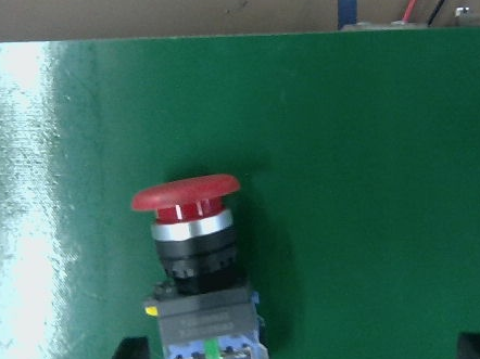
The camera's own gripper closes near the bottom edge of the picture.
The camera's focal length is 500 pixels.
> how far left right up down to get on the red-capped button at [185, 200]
Shift 3.9 cm left and 4.5 cm up.
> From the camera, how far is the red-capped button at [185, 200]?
Its depth is about 17.6 cm.
